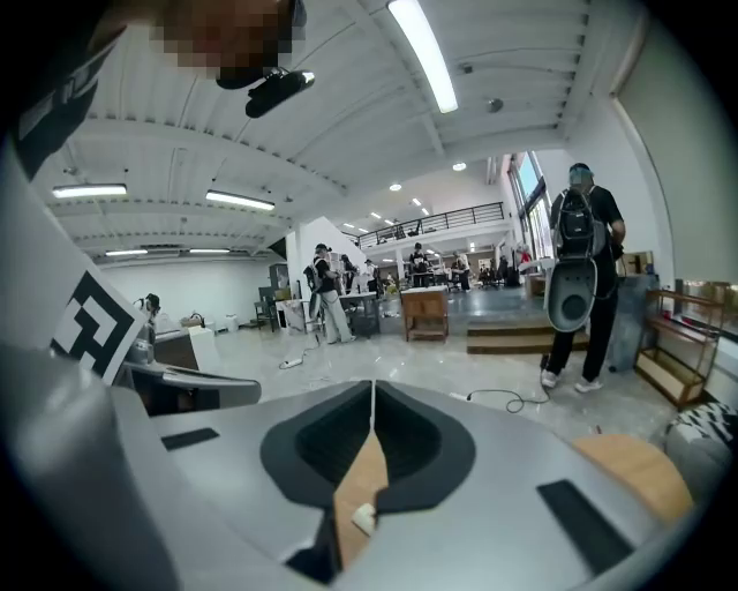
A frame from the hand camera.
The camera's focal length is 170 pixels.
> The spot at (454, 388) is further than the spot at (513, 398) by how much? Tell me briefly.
0.31 m behind.
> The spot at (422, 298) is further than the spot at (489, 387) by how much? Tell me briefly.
1.16 m behind.
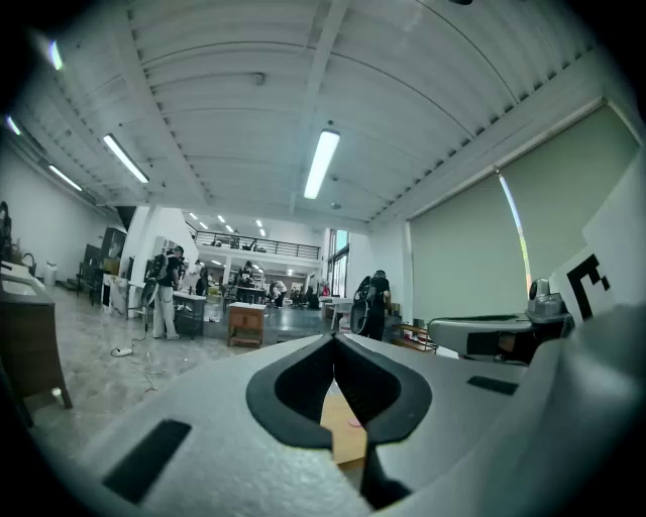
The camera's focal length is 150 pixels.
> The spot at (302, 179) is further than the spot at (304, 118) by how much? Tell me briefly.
1.03 m behind.
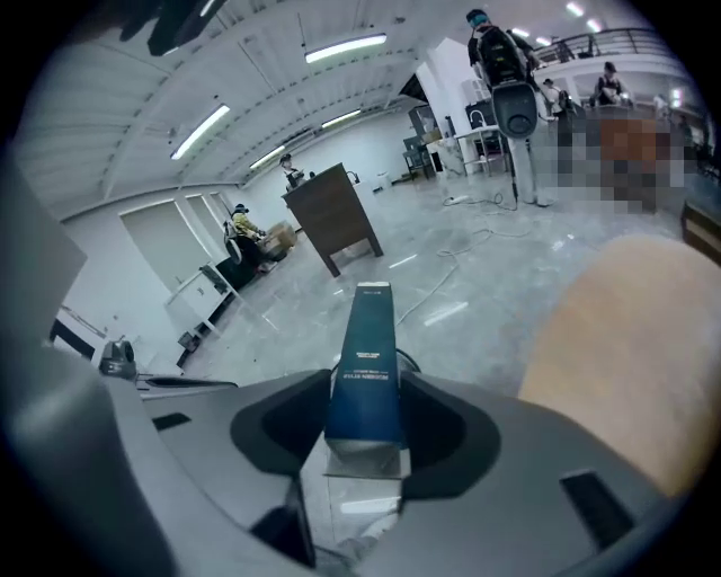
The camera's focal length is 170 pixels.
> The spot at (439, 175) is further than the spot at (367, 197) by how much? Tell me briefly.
0.47 m behind.
